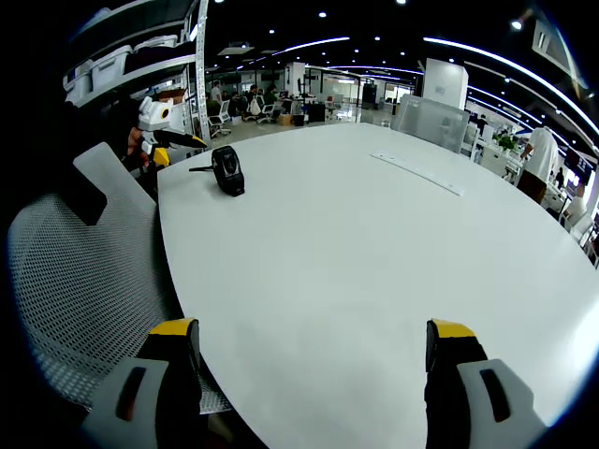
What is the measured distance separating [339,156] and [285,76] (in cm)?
629.2

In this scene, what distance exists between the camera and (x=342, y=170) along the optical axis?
46.1cm

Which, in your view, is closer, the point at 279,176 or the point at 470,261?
the point at 470,261

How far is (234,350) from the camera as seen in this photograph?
15.5 centimetres

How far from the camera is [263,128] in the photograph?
13.179 feet

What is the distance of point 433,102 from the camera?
777mm

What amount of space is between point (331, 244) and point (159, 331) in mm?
228

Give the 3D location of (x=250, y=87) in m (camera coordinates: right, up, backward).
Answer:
(-1.692, 4.293, -4.688)

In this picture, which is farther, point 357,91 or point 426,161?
point 357,91

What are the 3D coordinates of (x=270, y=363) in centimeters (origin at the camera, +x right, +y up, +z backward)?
(-3.3, -12.1, -14.8)

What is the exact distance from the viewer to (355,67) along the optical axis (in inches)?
178.87

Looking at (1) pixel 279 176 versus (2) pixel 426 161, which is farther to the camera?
(2) pixel 426 161

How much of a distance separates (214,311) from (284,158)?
1.463 feet

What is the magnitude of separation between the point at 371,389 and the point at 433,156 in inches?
31.64

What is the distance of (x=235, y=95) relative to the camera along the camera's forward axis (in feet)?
15.06

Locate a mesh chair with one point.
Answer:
(85, 282)

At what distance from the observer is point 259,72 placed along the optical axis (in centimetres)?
467.9

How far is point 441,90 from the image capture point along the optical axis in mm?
2940
